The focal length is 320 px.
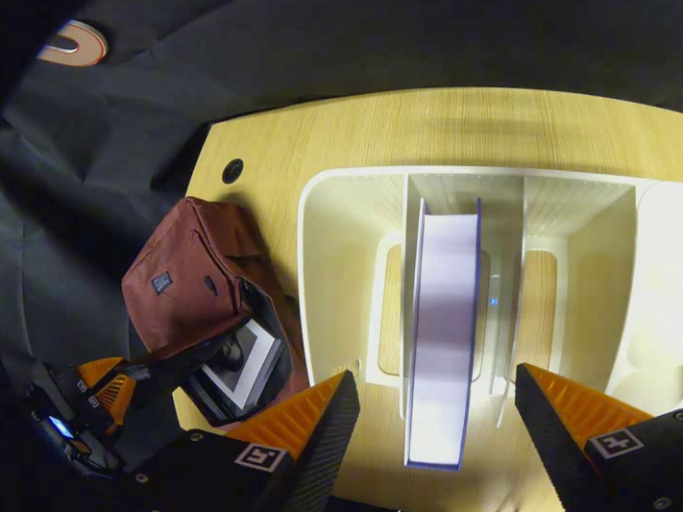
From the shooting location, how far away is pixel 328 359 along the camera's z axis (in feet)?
0.965

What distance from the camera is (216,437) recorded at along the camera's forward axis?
8.2 cm

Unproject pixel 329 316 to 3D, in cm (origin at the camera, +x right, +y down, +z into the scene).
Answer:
(-1.3, 6.7, 30.1)

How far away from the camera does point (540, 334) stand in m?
0.289

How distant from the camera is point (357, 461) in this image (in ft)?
1.234

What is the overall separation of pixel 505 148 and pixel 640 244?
0.269 m

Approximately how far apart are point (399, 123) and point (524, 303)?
1.108 feet

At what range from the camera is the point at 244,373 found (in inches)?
16.30

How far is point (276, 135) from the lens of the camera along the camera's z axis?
0.527 m

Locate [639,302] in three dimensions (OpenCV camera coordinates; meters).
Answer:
(0.192, 0.038, 0.132)

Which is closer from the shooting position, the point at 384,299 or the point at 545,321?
the point at 545,321

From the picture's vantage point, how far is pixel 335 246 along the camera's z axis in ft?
1.006

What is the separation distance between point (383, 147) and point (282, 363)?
1.222 ft

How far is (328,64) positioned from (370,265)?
300 mm

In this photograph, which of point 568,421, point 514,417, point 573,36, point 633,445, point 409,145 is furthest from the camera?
point 409,145

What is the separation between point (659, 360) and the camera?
0.124 m

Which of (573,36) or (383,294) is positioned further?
(383,294)

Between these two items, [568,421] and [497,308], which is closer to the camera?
[568,421]

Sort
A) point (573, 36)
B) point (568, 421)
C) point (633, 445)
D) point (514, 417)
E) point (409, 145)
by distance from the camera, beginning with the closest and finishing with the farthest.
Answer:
point (633, 445), point (568, 421), point (573, 36), point (514, 417), point (409, 145)

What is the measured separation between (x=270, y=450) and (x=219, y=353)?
41.3cm

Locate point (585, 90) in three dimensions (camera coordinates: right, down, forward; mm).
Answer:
(318, -268, 270)

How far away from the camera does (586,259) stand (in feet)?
0.753

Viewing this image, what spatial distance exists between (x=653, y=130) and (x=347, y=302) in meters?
0.515
